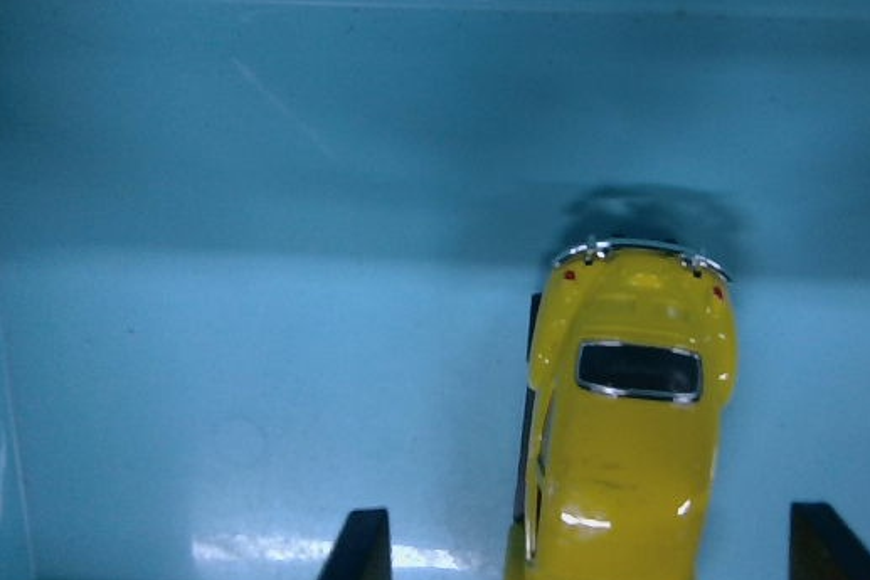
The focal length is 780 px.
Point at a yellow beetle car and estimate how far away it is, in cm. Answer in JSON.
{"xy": [631, 323], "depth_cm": 16.4}
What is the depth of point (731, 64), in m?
0.175
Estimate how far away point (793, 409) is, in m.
0.192
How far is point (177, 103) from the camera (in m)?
0.185
